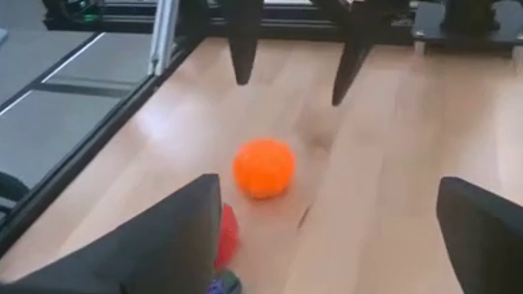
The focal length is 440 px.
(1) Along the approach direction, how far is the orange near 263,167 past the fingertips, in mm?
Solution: roughly 227 mm
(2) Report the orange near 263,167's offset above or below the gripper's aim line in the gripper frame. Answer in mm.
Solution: 94 mm down
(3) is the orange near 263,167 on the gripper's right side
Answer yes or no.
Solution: no
